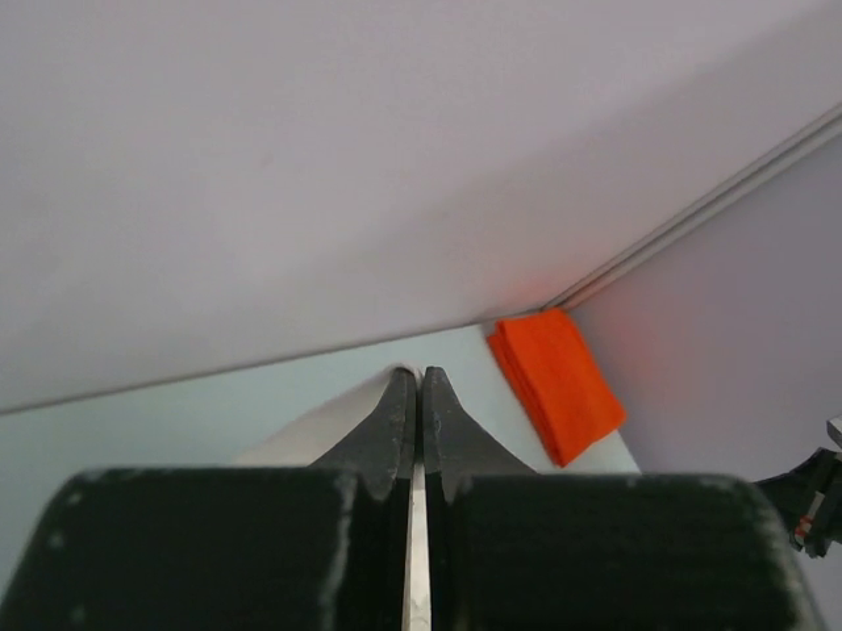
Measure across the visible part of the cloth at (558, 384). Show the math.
Physical span ≈ 20.4 cm
Opposite edges: (521, 318), (591, 442)
Span in pixels = √((591 - 521)² + (442 - 318)²) = 142 px
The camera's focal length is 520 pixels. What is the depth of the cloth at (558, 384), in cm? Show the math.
Depth = focal length · physical span / span in pixels = 520 · 20.4 / 142 = 74.7 cm
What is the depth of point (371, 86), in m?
0.227
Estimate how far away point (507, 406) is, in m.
0.686
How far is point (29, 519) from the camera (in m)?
0.318
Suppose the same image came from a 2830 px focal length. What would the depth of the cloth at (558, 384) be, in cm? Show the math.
Depth = focal length · physical span / span in pixels = 2830 · 20.4 / 142 = 406.6 cm
